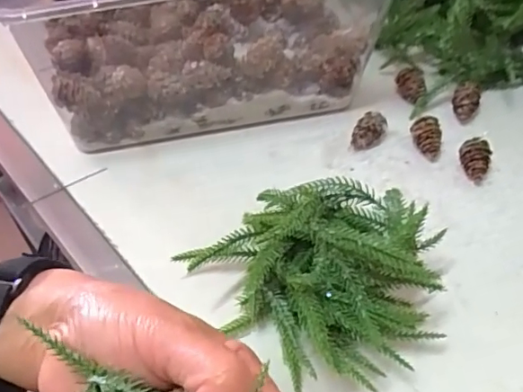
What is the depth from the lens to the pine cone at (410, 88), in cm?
47.2
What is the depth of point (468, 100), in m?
0.451
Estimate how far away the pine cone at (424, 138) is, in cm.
43.5
